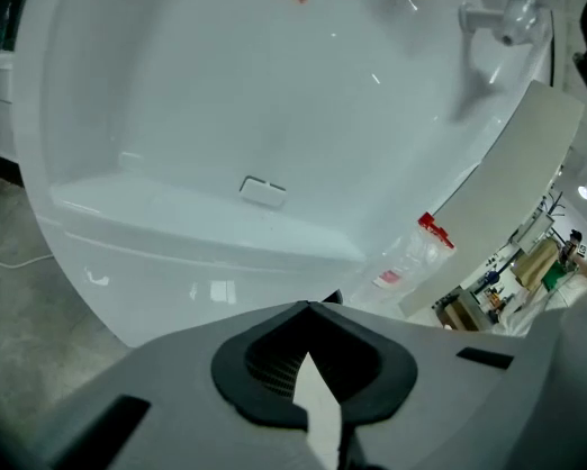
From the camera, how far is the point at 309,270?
0.467 feet

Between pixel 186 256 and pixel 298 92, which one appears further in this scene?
pixel 186 256

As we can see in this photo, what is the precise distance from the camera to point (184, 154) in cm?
7.9

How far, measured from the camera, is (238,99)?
6.7 centimetres

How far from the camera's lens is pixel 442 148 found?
0.348 ft

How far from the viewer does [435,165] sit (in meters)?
0.11

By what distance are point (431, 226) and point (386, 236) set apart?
678 millimetres

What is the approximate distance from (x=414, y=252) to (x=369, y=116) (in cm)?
67.5

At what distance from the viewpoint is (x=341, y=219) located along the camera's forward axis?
156 millimetres

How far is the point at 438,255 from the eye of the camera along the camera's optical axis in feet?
2.31

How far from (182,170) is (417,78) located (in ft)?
0.53

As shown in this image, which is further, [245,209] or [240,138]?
[245,209]

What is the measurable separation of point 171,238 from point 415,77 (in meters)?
0.18

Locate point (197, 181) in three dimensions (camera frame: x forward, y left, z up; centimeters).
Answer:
(9.4, 5.9, 3.2)

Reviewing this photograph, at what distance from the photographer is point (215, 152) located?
0.08 metres

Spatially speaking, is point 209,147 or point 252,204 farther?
point 252,204

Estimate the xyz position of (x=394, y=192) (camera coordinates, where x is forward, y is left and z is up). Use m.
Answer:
(0.140, -0.094, 0.038)

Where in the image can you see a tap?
(508, 18)
